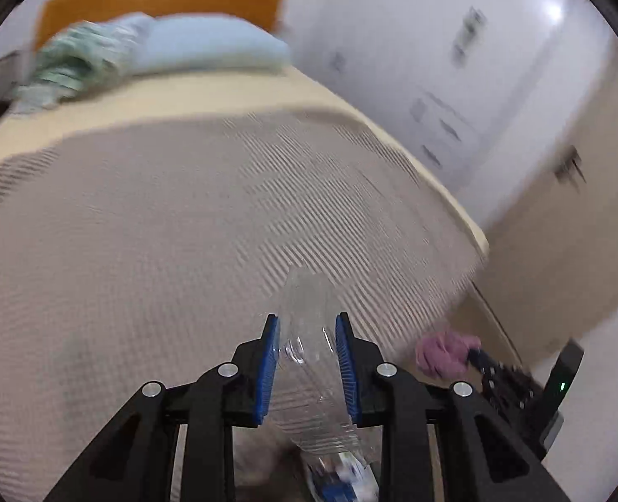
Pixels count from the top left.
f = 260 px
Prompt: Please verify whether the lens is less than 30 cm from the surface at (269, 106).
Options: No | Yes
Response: No

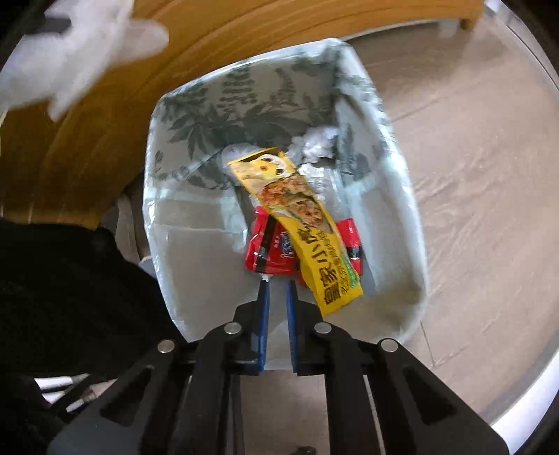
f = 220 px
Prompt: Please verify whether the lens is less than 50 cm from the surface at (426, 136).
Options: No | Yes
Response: Yes

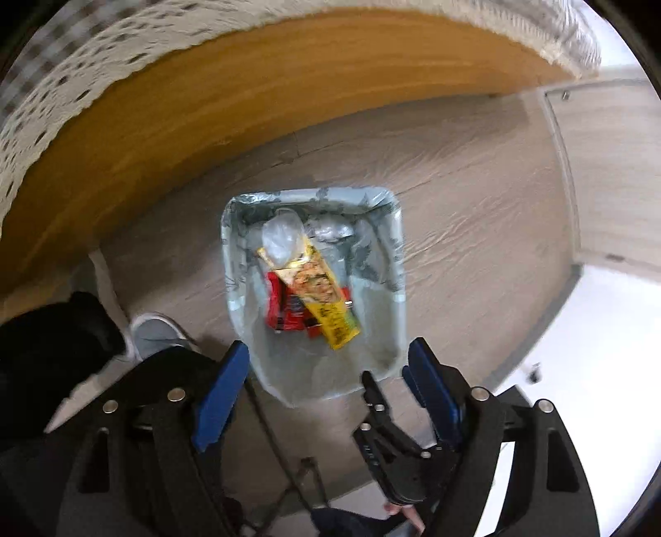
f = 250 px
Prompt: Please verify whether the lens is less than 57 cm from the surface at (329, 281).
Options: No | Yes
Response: Yes

